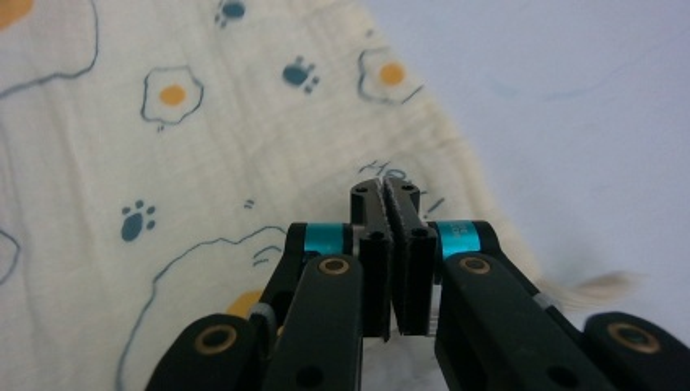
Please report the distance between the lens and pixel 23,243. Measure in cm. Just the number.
13.0
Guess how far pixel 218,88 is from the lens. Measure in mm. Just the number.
155
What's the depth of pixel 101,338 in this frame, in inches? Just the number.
4.7
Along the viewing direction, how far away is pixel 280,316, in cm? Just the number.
7.2
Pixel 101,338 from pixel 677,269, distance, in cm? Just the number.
19.6
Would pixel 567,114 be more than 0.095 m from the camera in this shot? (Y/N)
Y.
